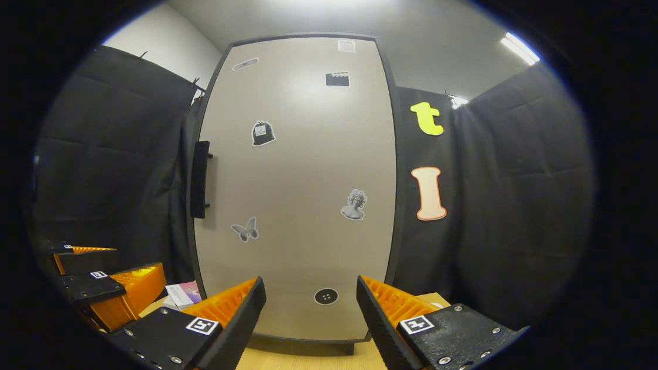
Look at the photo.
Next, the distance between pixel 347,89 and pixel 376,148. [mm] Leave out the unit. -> 145
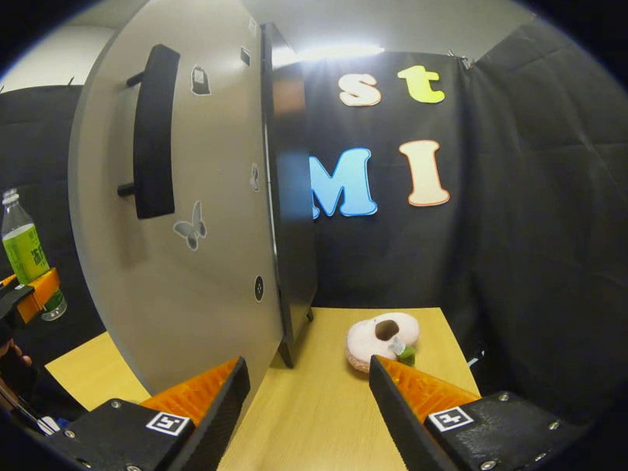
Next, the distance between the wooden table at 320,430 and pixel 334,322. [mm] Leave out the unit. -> 425
